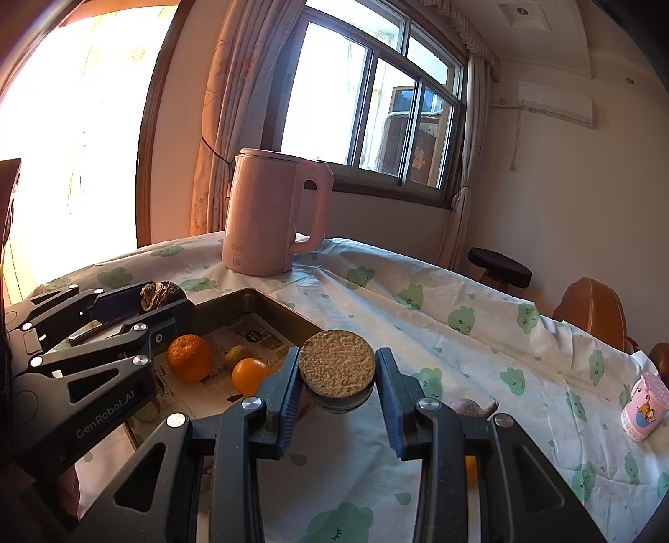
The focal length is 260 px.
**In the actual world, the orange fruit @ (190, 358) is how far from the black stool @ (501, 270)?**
Close to 202.7 centimetres.

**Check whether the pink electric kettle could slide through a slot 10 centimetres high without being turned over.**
no

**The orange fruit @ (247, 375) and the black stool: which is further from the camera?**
The more distant is the black stool.

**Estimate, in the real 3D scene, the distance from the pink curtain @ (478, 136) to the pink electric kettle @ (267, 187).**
It comes to 224.3 centimetres.

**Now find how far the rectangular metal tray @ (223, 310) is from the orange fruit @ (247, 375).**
Around 10.9 centimetres.

